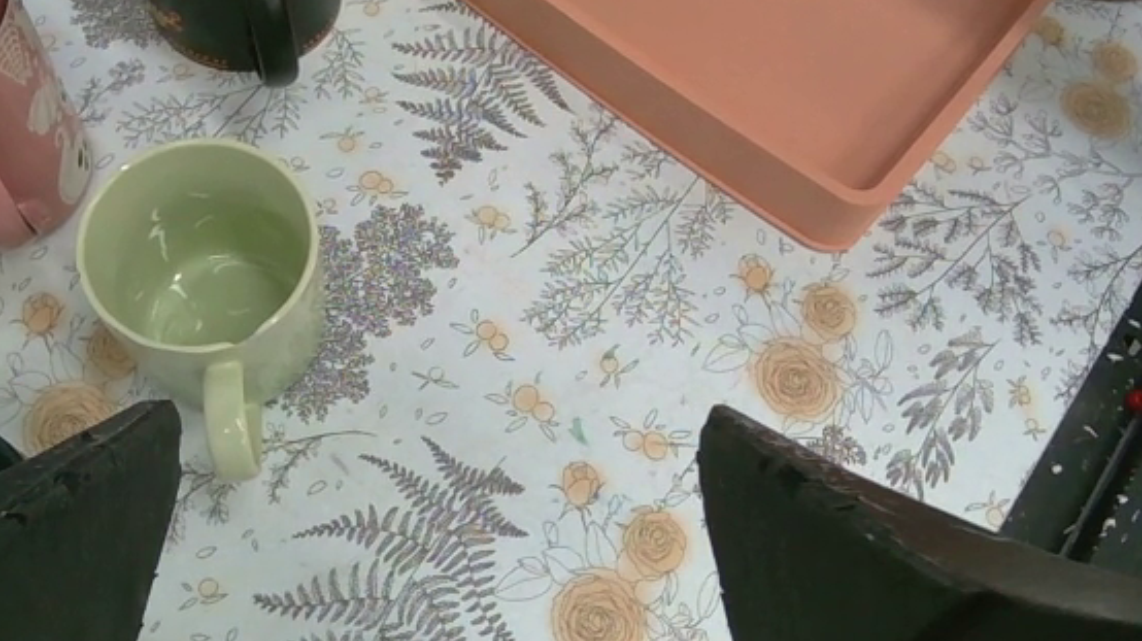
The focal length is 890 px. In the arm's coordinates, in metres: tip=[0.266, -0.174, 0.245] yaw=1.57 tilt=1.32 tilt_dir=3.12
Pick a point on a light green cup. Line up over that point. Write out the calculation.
Light green cup: pixel (194, 264)
Spot straight below the gripper: (401, 605)
Offset right in the image ~ -0.097 m
Offset up in the image ~ 0.144 m
Image right, in the arm's axes = (cos(yaw), sin(yaw)) = (cos(1.57), sin(1.57)) = (0.001, 1.000)
Image up, in the arm's axes = (-sin(yaw), cos(yaw)) = (-1.000, 0.001)
Move = offset right * image right + offset up * image up = -0.097 * (0.001, 1.000) + 0.144 * (-1.000, 0.001) = (-0.144, -0.097) m
Goal = tip + move = (0.266, -0.174) + (-0.144, -0.097) = (0.122, -0.271) m
Distance to move = sqrt((-0.144)**2 + (-0.097)**2) = 0.174 m
Lined up already (within 0.02 m)? 0.174 >= 0.02, so no
